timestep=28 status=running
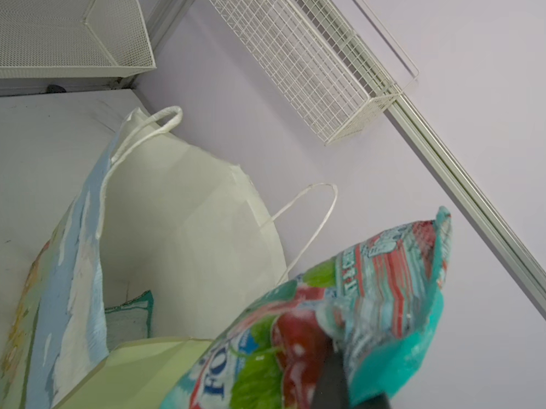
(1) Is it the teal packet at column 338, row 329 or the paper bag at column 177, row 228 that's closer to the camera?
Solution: the teal packet
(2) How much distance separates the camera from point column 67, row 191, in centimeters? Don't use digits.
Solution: fifty-nine centimetres
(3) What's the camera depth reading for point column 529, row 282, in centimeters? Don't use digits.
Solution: fifty centimetres
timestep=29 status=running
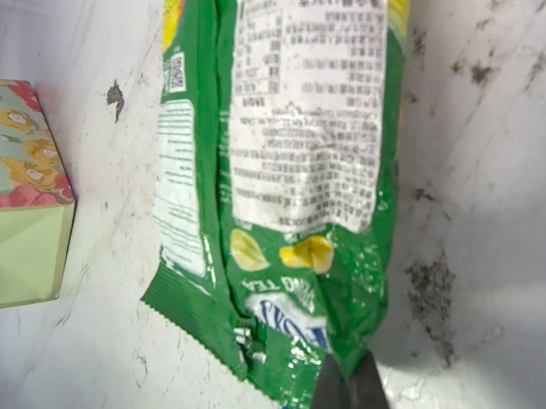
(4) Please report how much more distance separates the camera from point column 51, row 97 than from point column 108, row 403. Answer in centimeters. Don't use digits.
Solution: eleven centimetres
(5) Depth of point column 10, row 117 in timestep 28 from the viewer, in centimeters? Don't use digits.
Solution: sixty centimetres
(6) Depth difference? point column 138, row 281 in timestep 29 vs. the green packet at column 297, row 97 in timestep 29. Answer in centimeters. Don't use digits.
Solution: eighteen centimetres
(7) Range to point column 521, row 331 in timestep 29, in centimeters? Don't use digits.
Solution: eight centimetres
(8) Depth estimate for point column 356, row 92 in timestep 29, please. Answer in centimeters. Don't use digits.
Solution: eight centimetres
